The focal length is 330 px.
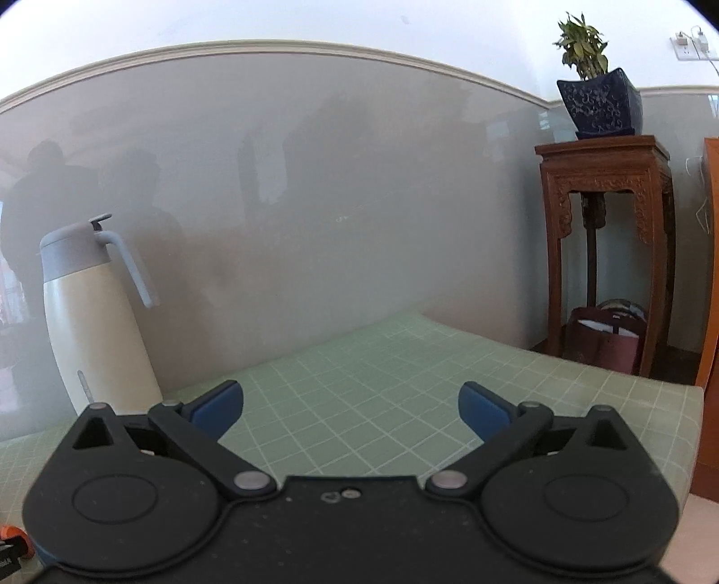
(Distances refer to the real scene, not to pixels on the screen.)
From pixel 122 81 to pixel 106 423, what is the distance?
0.543 m

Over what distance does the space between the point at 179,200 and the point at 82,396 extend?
29.9cm

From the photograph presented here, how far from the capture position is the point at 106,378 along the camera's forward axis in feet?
0.966

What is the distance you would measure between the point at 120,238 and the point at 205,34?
0.399 m

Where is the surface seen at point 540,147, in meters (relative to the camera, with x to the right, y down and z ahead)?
(0.426, -0.354, 0.602)

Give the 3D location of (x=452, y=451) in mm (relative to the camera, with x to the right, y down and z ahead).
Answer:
(83, 120, 247)

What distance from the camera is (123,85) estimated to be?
0.337 metres

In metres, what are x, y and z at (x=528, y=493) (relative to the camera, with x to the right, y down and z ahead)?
(0.033, 0.035, 0.048)

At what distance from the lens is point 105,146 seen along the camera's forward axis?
34.8 centimetres

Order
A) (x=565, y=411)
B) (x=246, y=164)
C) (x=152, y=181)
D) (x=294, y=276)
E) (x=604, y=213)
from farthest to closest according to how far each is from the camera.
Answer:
(x=604, y=213)
(x=294, y=276)
(x=246, y=164)
(x=152, y=181)
(x=565, y=411)

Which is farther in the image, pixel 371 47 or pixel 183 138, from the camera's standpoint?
pixel 371 47

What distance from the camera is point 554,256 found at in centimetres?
66.4

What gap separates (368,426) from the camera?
1.005 feet

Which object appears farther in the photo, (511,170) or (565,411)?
(511,170)

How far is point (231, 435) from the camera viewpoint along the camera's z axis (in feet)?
1.039

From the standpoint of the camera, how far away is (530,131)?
2.620ft

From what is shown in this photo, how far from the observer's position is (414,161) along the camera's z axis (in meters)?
0.604

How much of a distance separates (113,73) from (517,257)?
3.176 ft

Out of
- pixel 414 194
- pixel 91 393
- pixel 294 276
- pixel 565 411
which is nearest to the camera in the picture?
pixel 565 411

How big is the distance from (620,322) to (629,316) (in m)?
0.032

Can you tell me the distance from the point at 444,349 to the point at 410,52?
64.3cm

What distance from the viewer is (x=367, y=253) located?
58.1 centimetres

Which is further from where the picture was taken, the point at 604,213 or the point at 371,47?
the point at 604,213
